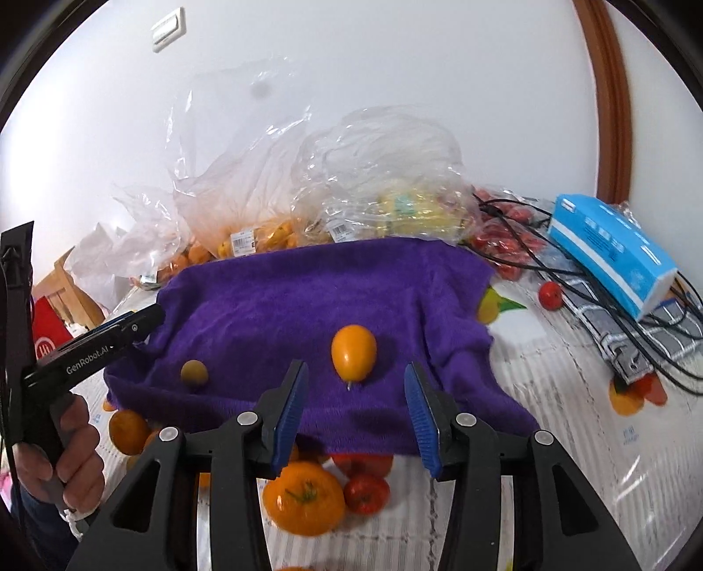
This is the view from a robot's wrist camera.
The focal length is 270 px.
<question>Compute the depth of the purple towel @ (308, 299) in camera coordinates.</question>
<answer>About 28 cm</answer>
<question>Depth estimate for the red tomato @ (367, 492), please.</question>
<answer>About 11 cm</answer>
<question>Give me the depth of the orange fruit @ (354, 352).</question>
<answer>About 18 cm</answer>
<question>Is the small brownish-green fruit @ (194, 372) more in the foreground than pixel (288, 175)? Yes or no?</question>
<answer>Yes</answer>
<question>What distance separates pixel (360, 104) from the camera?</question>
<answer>About 35 cm</answer>
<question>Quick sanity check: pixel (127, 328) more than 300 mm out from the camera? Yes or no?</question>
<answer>No</answer>
